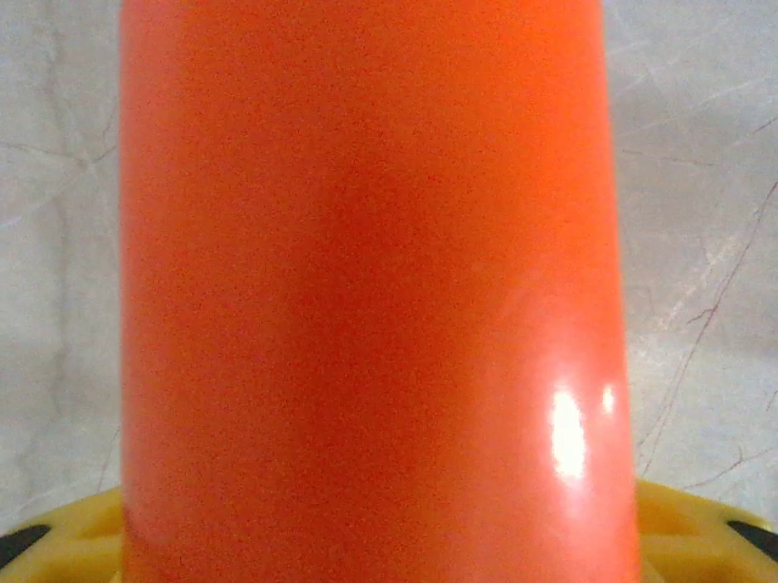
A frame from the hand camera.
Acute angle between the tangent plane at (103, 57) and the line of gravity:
90°
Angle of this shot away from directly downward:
7°
